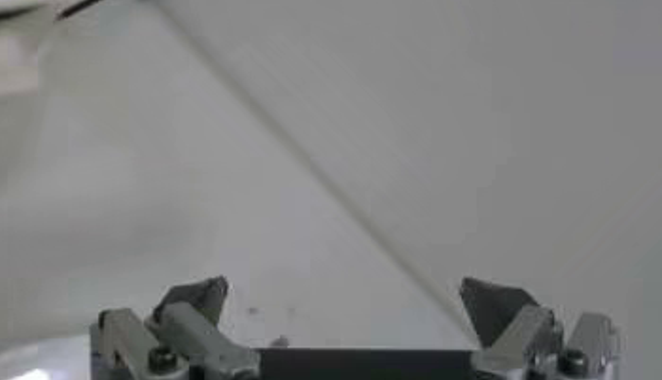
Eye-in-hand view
The distance from the camera to the spot at pixel (473, 220) is 20 in.
Comparing the spot at pixel (224, 138) with the spot at pixel (628, 25), the nearer to the camera is the spot at pixel (628, 25).
The camera is separated from the spot at pixel (165, 224) by 16 in.
The spot at pixel (432, 159) appears at a camera distance of 21 in.
The spot at pixel (432, 159) and the spot at pixel (165, 224) sit about 9 in from each other.
The camera is separated from the spot at pixel (303, 21) by 21 in.
The straight-line distance between the spot at pixel (473, 220) and the spot at pixel (456, 103) is 4 in.
The camera sees the spot at pixel (456, 103) at a depth of 19 in.
